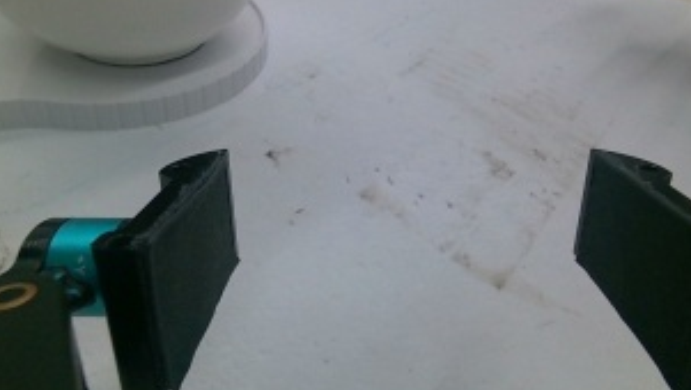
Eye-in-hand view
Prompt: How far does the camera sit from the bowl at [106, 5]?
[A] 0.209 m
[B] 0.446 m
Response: A

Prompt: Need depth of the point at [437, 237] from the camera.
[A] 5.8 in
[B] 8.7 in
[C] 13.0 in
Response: B

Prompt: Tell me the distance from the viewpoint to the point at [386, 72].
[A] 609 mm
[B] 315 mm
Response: B

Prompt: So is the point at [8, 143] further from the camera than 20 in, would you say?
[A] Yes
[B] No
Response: B

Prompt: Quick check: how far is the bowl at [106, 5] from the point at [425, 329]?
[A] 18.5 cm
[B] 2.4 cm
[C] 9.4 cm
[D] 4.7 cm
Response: A

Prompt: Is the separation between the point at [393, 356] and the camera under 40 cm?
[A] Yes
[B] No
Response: A

